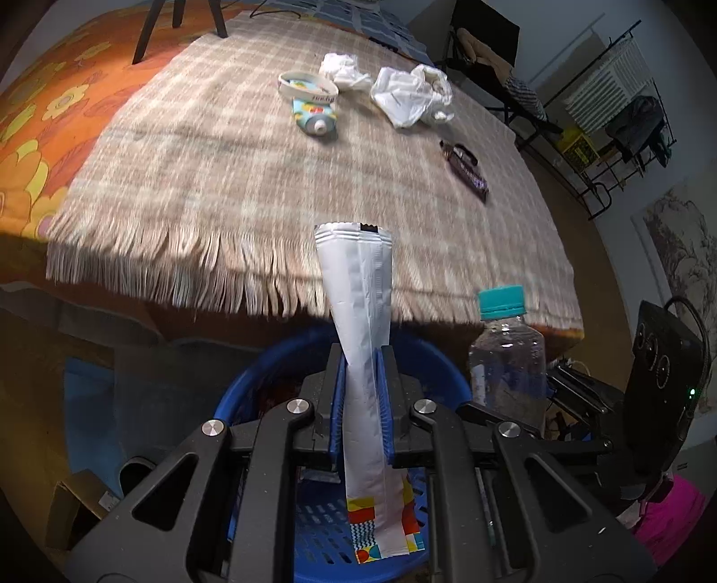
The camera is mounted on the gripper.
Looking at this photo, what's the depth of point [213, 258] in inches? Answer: Estimated at 5.5 in.
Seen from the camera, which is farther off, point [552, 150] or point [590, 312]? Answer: It's point [552, 150].
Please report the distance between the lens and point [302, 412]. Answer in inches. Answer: About 2.9 in.
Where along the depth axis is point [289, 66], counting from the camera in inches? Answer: Its depth is about 9.6 in.
